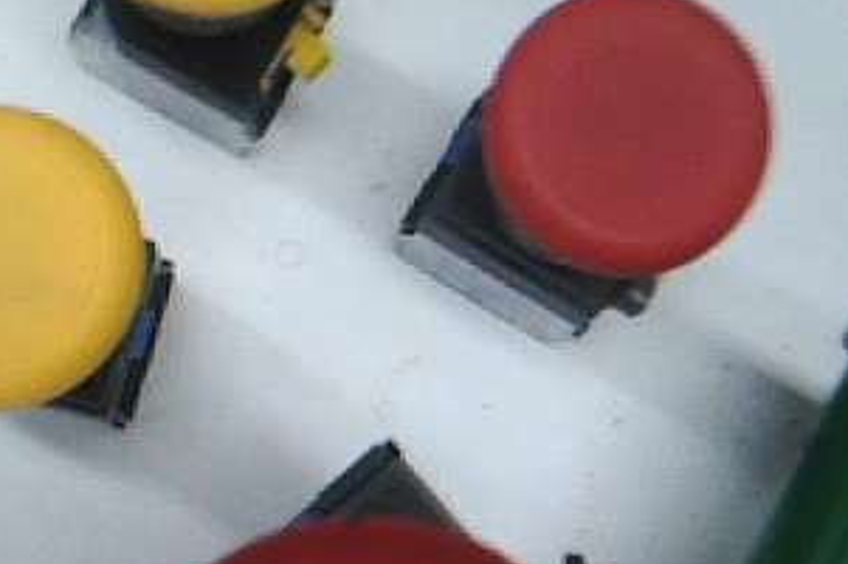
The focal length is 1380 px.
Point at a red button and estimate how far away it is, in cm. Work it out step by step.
Pixel: (624, 111)
Endpoints: (525, 232), (728, 29)
Apparent span = √((728 − 525)² + (232 − 29)²) = 287 px
Actual span ≈ 3.8 cm
Depth = focal length × actual span ÷ apparent span = 1380 × 3.8 ÷ 287 = 18.3 cm
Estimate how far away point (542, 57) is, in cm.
17.9
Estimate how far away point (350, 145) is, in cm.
25.2
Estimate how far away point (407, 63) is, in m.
0.26
